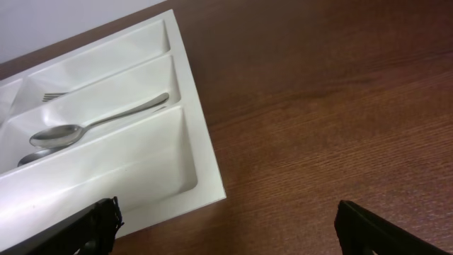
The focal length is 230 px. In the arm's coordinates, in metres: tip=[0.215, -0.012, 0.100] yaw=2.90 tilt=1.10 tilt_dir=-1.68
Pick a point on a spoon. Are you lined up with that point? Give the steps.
Spoon: at (60, 135)
Where the gripper would land, going straight down: (259, 254)
Error right in the picture ≈ -0.254 m
Error up in the picture ≈ 0.145 m
Picture right, in the arm's axes = (cos(yaw), sin(yaw)) = (cos(2.90), sin(2.90)) = (-0.971, 0.239)
Picture up, in the arm's axes = (-sin(yaw), cos(yaw)) = (-0.239, -0.971)
Move = error right * picture right + error up * picture up = -0.254 * (-0.971, 0.239) + 0.145 * (-0.239, -0.971) = (0.212, -0.202) m
New position = tip + move = (0.215, -0.012) + (0.212, -0.202) = (0.427, -0.214) m
Length of the move = sqrt(0.212^2 + (-0.202)^2) = 0.293 m
Lined up (within 0.02 m)? 0.293 >= 0.02, so no
